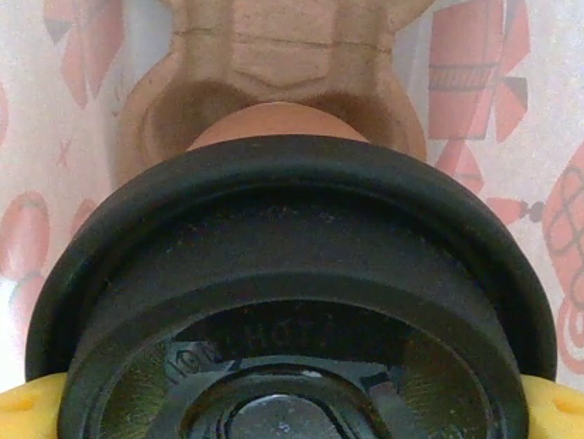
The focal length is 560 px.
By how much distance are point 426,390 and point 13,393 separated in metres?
0.06

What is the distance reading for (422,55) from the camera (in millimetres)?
218

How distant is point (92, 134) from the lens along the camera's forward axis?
18.1cm

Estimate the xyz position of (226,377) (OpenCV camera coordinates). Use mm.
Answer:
(-9, 21, 75)

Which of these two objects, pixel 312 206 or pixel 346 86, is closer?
pixel 312 206

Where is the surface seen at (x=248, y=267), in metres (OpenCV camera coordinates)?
(-0.005, 0.006, 0.067)

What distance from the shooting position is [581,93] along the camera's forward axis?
0.12 m

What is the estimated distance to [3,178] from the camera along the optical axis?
11.9cm

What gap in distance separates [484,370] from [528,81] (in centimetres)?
10.1

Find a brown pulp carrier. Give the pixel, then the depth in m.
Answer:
(285, 19), 0.200 m

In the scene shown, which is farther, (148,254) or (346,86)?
(346,86)

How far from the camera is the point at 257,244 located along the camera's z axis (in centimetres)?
7.0

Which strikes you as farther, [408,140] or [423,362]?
[408,140]

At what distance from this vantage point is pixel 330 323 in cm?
7.3

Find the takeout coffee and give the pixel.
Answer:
[292, 329]

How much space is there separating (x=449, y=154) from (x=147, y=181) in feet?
0.46

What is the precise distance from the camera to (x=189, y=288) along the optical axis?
0.221ft

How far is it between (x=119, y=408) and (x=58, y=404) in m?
0.01

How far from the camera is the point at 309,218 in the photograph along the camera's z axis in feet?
0.24
